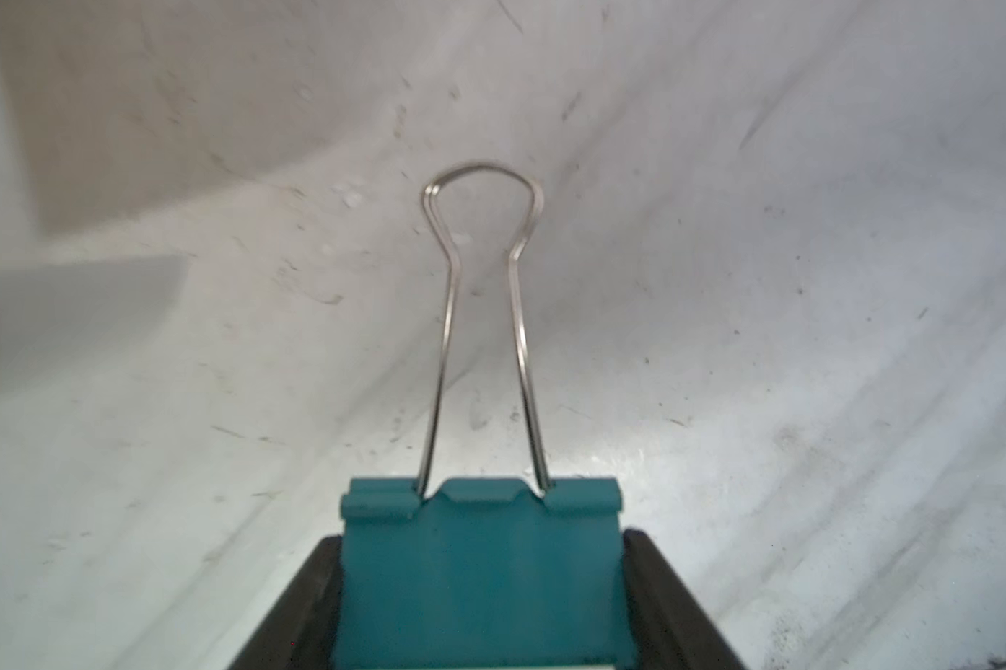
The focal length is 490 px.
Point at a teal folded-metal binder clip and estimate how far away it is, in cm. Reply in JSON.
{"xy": [484, 574], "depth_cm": 8.3}
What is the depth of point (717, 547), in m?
0.159
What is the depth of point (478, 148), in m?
0.157
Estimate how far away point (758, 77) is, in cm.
15.1
